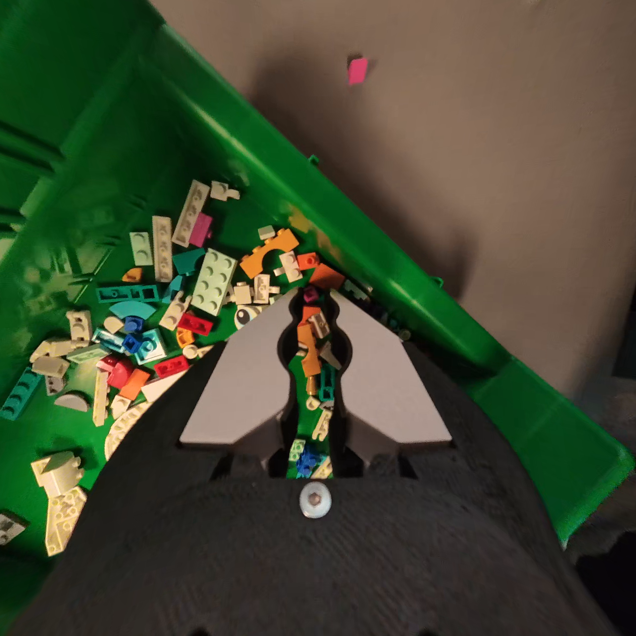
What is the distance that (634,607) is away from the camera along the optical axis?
236 millimetres

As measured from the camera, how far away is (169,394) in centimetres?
7.5

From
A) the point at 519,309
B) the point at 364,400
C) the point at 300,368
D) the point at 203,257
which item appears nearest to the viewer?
the point at 364,400

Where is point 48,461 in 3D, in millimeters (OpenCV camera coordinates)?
(-149, 80, 148)

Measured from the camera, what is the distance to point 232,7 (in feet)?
0.40

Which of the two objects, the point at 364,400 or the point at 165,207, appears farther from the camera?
the point at 165,207

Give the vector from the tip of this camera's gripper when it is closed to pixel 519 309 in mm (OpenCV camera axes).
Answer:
(145, 9, 39)

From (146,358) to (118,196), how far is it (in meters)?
0.08

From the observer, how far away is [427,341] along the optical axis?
0.16 meters

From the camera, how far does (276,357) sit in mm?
89

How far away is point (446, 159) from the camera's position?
0.515ft

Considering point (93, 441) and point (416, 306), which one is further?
point (93, 441)

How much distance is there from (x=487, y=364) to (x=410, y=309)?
0.05 m

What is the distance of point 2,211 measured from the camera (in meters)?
0.08

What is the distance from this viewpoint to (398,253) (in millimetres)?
112

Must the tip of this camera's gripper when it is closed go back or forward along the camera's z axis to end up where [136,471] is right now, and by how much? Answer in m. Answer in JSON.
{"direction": "back", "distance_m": 0.094}

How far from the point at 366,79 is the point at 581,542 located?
0.44 meters

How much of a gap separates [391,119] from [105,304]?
0.599 feet

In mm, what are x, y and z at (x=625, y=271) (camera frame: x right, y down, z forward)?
(230, -35, 200)

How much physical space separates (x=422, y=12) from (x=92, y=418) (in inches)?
11.02

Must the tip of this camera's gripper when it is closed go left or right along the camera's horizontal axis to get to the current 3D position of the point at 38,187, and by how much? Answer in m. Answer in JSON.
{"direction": "left", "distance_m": 0.086}

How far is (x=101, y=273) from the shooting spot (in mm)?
135

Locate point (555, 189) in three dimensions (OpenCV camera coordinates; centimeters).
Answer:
(15.5, -8.4, 17.4)

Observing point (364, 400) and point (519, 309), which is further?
point (519, 309)

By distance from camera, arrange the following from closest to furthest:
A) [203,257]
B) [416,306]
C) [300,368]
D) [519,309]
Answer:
1. [416,306]
2. [203,257]
3. [300,368]
4. [519,309]

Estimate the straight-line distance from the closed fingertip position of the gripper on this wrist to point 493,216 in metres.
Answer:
0.12

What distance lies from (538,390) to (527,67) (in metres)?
0.18
